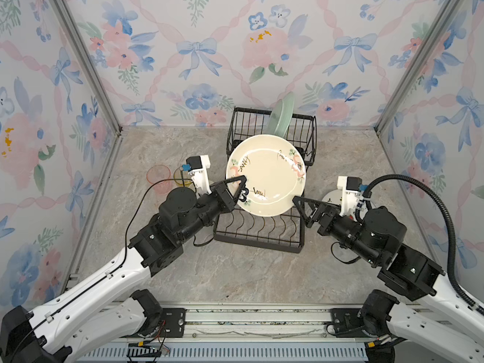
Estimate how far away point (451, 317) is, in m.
0.476
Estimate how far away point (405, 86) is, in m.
1.062
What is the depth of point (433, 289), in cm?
48.3
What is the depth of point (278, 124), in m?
0.774
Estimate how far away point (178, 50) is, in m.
0.990
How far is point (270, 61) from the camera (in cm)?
102.4
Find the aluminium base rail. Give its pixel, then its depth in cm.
(304, 334), 73.8 cm
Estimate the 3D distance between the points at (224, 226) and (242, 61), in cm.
60.2
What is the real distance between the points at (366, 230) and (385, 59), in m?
0.779
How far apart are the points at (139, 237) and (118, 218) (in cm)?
48.0
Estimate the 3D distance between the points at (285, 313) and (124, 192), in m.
0.681
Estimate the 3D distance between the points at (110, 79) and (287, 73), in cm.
69.2
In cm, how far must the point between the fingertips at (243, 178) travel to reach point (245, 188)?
2.6
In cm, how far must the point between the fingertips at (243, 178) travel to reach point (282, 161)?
10.7
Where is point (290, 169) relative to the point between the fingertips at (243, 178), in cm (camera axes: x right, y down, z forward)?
11.9, -2.0, 1.1
